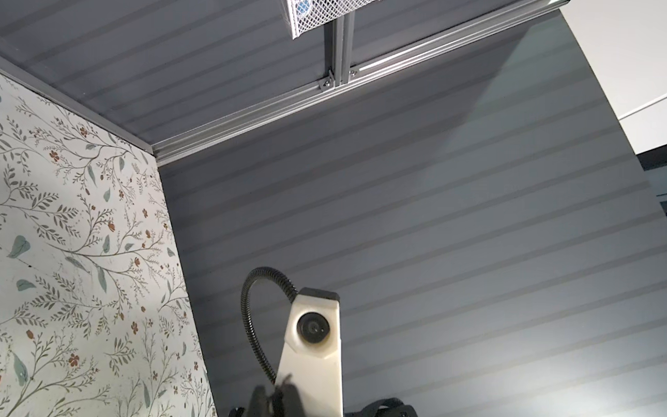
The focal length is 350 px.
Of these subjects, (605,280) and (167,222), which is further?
(605,280)

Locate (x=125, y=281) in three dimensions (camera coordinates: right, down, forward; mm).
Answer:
(-323, 107, 491)

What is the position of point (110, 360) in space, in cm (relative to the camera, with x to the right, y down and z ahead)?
(-29.3, 18.7, 41.1)

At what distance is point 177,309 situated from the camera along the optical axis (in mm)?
629

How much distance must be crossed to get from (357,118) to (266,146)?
21.1cm

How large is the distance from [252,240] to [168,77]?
1.187 feet

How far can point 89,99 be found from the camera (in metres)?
0.530

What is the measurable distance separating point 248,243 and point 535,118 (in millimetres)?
646

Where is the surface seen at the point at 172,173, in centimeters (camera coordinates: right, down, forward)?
(-39.1, -7.9, 78.7)

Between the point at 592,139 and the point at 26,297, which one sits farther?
the point at 592,139

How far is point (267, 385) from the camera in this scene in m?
0.732

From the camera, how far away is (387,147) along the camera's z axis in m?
0.791

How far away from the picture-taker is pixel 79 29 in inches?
15.86

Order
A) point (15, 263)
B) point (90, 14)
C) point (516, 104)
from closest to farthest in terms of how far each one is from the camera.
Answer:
point (15, 263) < point (90, 14) < point (516, 104)

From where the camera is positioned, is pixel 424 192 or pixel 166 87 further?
pixel 424 192

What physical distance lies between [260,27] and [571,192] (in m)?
0.665

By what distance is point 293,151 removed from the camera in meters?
0.791

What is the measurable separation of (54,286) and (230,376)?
0.471 metres

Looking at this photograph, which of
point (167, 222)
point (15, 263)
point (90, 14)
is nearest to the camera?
point (15, 263)

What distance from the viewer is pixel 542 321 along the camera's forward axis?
0.754 meters

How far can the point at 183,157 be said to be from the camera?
79.0cm

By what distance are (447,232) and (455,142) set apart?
18.0 cm

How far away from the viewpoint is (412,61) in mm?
799
